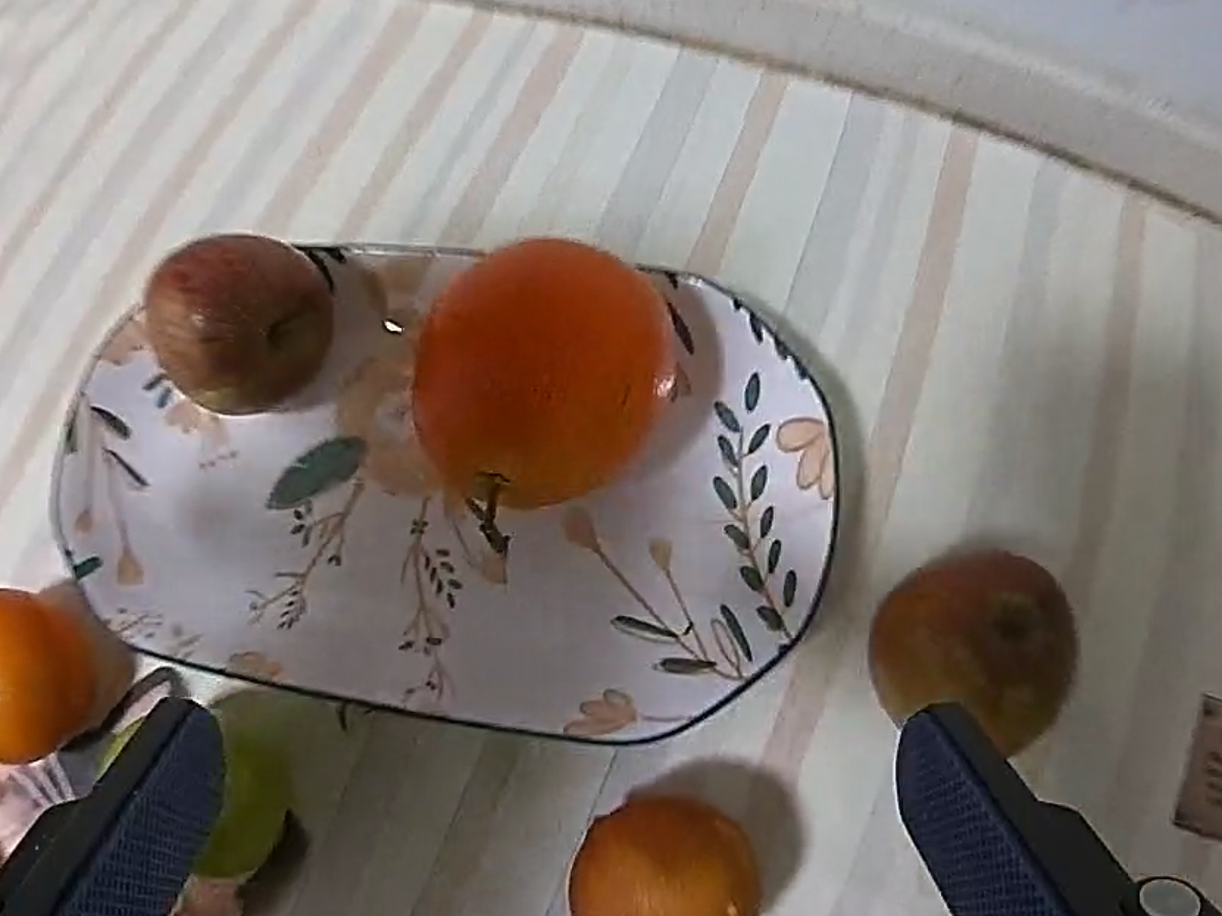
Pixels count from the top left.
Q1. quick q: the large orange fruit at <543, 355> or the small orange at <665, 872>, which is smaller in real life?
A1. The small orange.

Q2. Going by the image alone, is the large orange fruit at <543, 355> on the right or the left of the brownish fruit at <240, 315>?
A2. Right.

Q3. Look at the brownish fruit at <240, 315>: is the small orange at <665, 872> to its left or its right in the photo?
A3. Right.

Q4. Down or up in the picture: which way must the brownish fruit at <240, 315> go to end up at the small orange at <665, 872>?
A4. Down.

